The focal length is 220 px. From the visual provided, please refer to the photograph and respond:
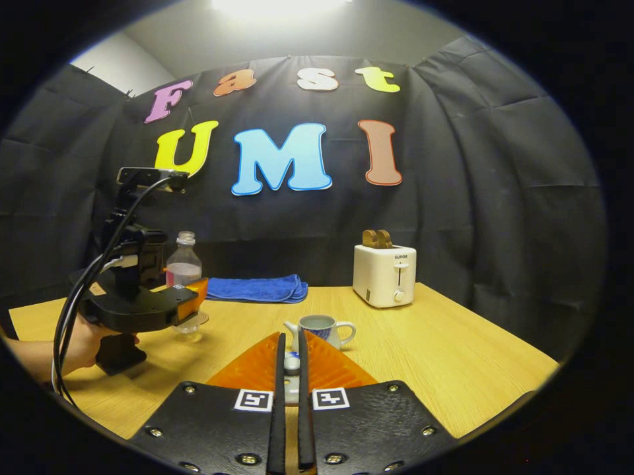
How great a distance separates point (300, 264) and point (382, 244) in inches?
11.26

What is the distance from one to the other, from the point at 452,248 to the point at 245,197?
76.8 cm

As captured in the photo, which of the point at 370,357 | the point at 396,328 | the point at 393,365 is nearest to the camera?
the point at 393,365

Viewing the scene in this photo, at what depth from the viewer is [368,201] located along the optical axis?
71.1 centimetres

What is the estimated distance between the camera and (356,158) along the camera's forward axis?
70.7cm

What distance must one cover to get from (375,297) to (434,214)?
45.0cm

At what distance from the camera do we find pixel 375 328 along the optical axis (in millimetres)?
394

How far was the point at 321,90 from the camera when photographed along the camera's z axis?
0.70 meters

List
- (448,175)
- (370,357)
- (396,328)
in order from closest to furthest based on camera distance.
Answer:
(370,357), (396,328), (448,175)

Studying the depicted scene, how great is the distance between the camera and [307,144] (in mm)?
694

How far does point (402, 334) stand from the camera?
0.35 metres

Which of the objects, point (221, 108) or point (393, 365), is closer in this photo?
point (393, 365)

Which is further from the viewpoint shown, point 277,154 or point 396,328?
point 277,154

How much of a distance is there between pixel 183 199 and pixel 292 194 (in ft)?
1.35

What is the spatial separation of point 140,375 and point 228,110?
39.38 inches

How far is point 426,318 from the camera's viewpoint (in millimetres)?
415

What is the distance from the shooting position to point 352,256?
709 mm

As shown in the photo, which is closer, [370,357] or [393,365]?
[393,365]

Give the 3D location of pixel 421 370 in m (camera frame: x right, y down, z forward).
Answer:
(0.169, 0.223, 0.229)

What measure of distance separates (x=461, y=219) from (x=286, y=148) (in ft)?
2.29

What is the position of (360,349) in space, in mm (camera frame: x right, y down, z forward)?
(82, 220, 315)

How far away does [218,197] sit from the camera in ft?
2.21

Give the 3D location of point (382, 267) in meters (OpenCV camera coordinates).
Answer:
(0.156, 0.079, 0.480)
